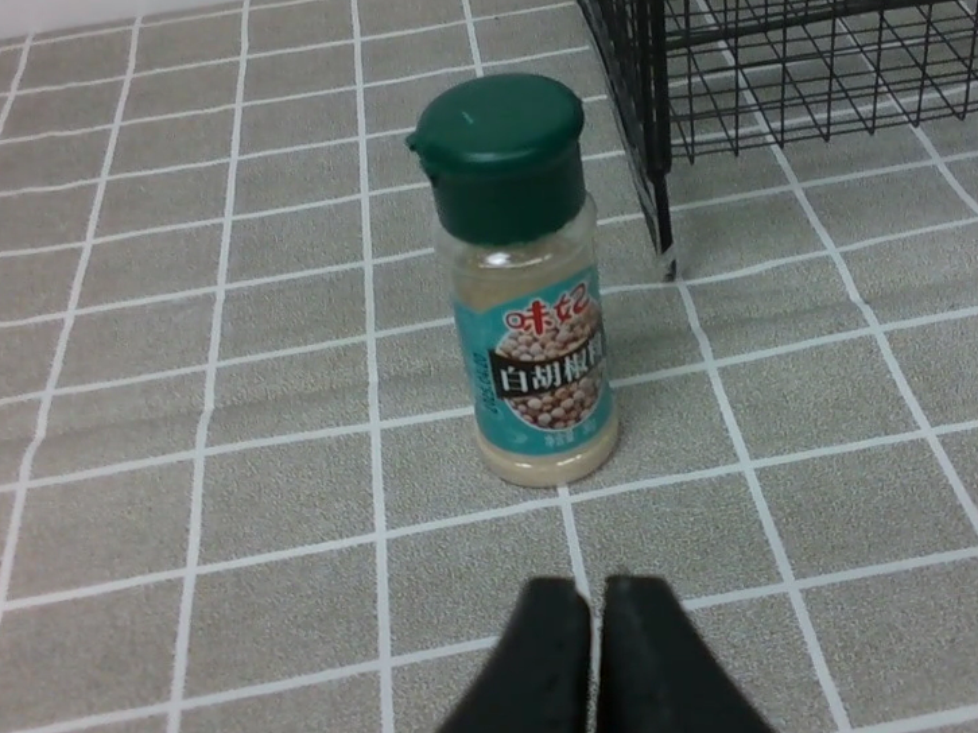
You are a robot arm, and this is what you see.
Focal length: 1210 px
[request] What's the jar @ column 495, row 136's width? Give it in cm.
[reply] 3.3 centimeters
